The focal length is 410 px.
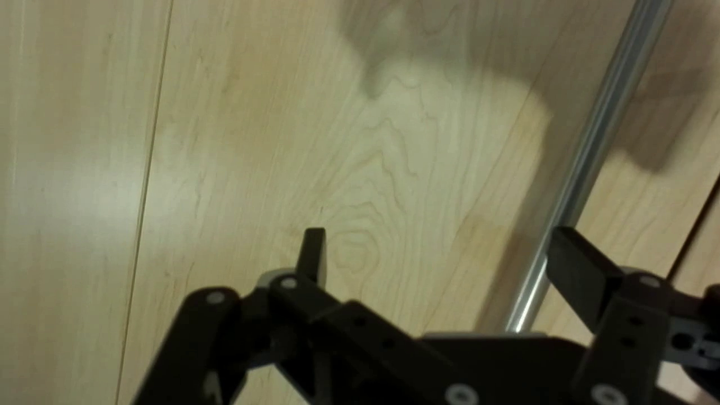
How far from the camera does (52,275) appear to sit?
0.517 m

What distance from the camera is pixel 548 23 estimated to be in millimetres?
187

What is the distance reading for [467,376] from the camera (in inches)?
2.93

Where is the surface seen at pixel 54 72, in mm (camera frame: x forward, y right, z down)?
(472, -353, -149)

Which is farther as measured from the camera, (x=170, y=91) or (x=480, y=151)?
(x=170, y=91)

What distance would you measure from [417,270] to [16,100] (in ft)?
1.956

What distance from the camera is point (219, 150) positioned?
32.1cm

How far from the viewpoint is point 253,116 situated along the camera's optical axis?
0.975 ft

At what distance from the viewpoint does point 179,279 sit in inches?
14.39

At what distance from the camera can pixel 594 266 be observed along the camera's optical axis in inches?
5.10

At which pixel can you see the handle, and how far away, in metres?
(597, 141), 0.155 metres

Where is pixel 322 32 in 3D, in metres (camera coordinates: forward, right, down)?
(0.258, -0.025, -0.107)

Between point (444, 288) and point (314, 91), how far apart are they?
0.145 metres

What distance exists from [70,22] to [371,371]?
0.531m

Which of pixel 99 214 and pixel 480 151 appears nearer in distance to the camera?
pixel 480 151

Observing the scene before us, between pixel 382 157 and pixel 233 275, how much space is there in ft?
0.537

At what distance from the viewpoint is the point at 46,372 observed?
0.551 metres

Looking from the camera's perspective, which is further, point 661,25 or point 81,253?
point 81,253
